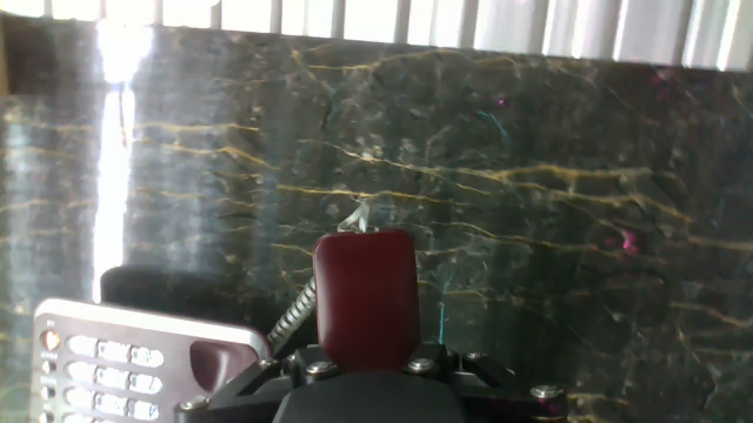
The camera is 32.7 cm above the work surface.
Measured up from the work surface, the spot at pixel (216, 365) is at 4.1 cm.
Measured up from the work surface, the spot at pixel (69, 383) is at 4.5 cm.
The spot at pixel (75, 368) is 4.4 cm above the work surface.
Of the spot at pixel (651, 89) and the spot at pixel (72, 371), the spot at pixel (72, 371) is higher.
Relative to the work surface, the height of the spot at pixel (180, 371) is 4.2 cm.
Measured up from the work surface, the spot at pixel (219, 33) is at 0.0 cm.
